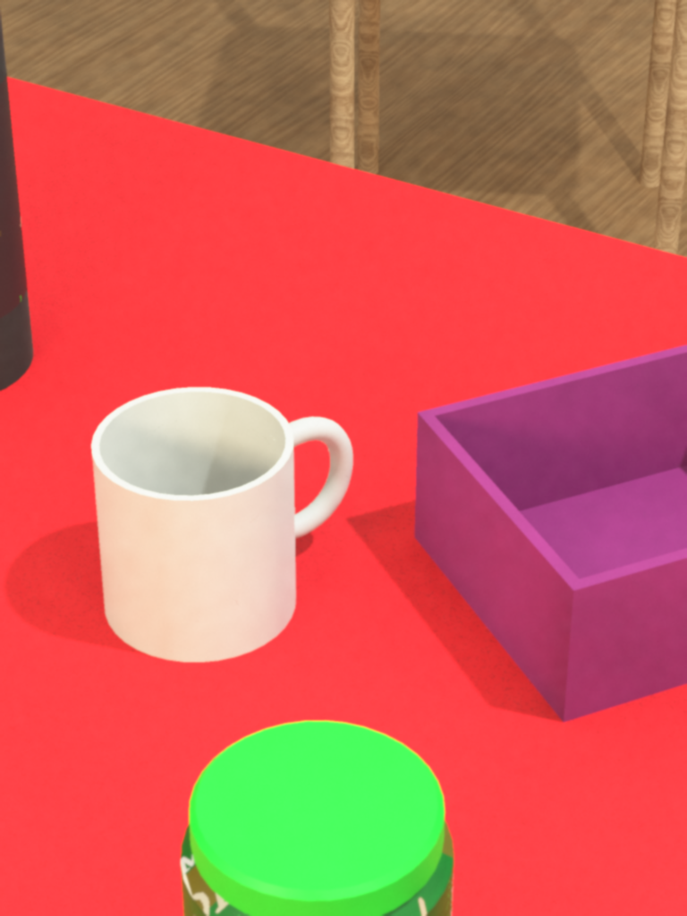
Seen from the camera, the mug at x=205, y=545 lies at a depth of 33.4 inches.
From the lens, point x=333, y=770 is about 24.8 inches away.
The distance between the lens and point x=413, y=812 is 24.3 inches.
